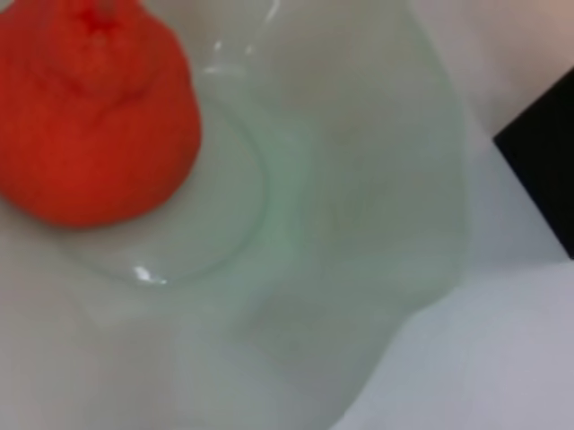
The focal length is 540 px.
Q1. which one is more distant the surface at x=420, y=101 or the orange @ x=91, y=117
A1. the surface at x=420, y=101

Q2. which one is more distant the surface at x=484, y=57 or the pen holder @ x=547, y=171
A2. the surface at x=484, y=57

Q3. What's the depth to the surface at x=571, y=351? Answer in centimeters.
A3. 23.8 centimeters

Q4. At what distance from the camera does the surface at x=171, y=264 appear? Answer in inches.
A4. 8.0 inches

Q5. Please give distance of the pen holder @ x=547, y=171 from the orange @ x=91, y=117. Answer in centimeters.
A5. 19.7 centimeters

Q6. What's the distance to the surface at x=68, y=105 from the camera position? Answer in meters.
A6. 0.155 meters

